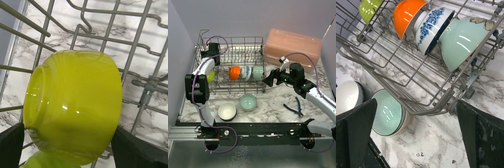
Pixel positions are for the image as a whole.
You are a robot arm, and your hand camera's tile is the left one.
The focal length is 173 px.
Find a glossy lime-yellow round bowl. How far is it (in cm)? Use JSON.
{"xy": [73, 103], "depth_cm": 11.8}
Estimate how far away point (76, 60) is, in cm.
13.1
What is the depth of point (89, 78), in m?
0.125
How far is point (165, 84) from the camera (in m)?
0.217
